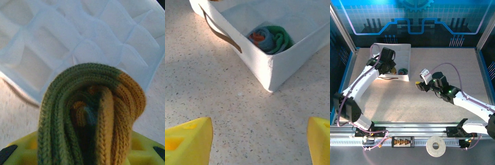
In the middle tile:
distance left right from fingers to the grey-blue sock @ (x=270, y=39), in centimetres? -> 1.8 centimetres right.
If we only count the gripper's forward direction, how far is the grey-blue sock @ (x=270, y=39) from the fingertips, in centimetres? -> 20.1 centimetres.
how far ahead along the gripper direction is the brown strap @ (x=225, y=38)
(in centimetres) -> 26.8 centimetres.
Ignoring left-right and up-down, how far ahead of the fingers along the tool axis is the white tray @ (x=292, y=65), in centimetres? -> 20.5 centimetres.
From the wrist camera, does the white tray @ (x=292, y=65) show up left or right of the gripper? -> Right.
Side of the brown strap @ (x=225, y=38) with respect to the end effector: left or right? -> Left.
